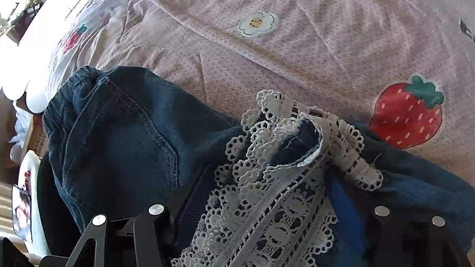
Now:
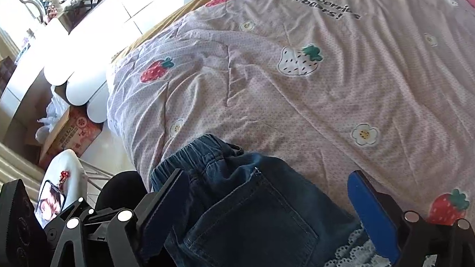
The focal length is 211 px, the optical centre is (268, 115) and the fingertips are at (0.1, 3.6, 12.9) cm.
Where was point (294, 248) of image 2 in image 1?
[160, 177]
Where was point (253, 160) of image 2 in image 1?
[111, 74]
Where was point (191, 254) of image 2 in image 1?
[66, 194]
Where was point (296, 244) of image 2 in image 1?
[160, 171]
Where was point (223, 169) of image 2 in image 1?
[84, 91]
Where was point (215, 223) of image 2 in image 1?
[78, 153]
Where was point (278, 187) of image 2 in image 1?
[136, 98]
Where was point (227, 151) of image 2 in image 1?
[95, 75]
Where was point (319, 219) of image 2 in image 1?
[174, 125]
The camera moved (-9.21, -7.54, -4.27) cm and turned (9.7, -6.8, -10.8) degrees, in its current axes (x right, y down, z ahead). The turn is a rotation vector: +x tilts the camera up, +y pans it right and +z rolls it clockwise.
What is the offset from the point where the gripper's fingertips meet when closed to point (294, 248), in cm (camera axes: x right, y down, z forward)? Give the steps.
Match in image 1: (160, 177)
Lens distortion: too large to triangulate
Estimated depth ≈ 16.6 cm
Right of the camera ≈ 2.4 cm
Down from the camera ≈ 12.3 cm
From the fingertips = (right, down, depth) − fingertips = (2.4, 12.3, 16.6) − (0.1, 3.6, 12.9) = (2.3, 8.7, 3.7) cm
Between the fingers? no
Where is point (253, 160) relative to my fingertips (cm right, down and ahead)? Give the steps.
Match in image 1: (111, 74)
Lens distortion: too large to triangulate
Estimated depth ≈ 19.9 cm
Right of the camera = (x − centre x) × depth ÷ focal length = (253 − 268) × 19.9 ÷ 211 = -1.4 cm
Down from the camera = (y − centre y) × depth ÷ focal length = (160 − 115) × 19.9 ÷ 211 = 4.2 cm
From the fingertips = (right, down, depth) − fingertips = (-1.4, 4.2, 19.9) − (0.1, 3.6, 12.9) = (-1.5, 0.6, 7.0) cm
Between the fingers? no
